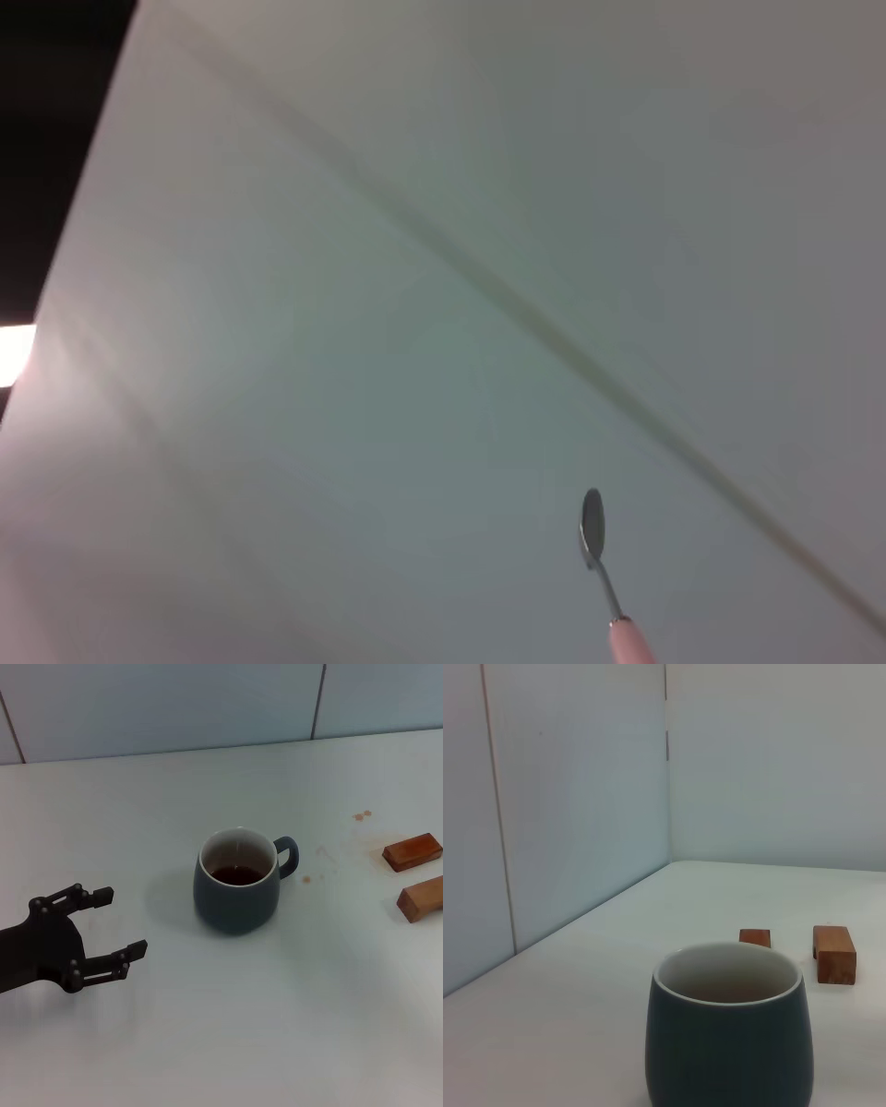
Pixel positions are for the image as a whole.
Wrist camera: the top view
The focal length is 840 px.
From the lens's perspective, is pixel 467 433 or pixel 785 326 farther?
pixel 467 433

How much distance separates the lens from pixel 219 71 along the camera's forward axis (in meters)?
0.755

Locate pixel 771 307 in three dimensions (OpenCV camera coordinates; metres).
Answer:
(0.223, -0.018, 0.588)

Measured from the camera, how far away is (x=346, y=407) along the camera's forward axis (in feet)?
2.555

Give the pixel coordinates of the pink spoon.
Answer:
[594, 516]

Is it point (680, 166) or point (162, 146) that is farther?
point (162, 146)

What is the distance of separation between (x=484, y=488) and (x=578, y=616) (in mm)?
131

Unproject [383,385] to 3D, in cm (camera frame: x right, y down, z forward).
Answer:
(-6.2, 4.6, 75.4)

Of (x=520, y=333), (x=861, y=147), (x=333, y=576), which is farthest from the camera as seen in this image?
(x=333, y=576)

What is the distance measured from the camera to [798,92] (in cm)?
55.6

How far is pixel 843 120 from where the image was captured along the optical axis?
547 mm

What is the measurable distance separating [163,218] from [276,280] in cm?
13.5

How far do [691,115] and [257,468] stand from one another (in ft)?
1.748

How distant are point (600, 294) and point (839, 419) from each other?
18.6 centimetres

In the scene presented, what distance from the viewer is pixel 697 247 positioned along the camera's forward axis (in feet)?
1.981

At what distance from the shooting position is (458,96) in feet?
2.167

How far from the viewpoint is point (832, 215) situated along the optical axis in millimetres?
561

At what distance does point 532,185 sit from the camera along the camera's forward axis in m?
0.649
